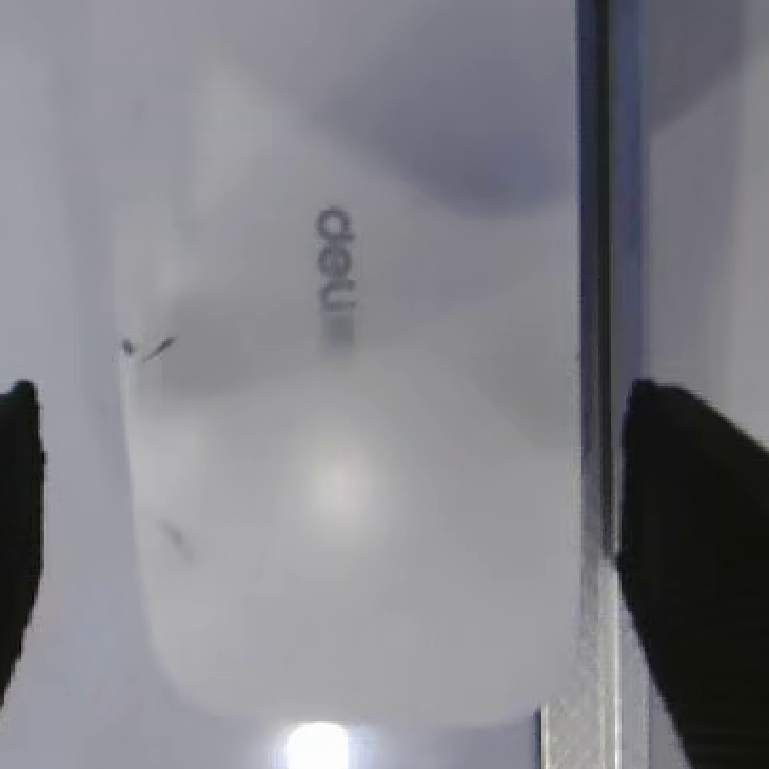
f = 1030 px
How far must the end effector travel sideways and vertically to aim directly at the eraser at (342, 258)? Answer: Right 0.3 centimeters; up 1.5 centimeters
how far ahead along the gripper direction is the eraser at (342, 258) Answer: 2.2 centimeters
